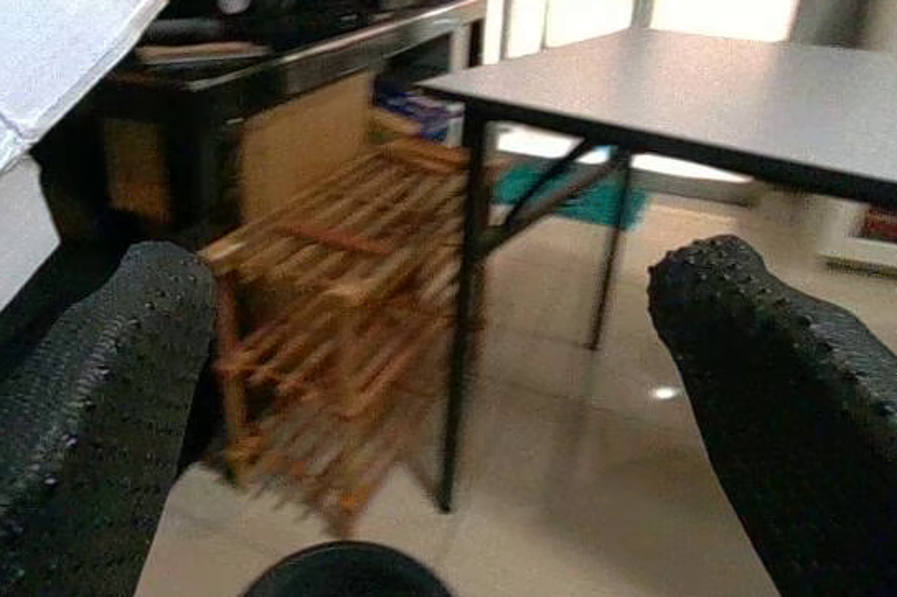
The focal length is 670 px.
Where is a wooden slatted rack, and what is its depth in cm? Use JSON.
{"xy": [345, 322], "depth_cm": 81.5}
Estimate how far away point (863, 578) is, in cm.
6.5
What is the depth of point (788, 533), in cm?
7.4
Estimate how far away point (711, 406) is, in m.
0.089
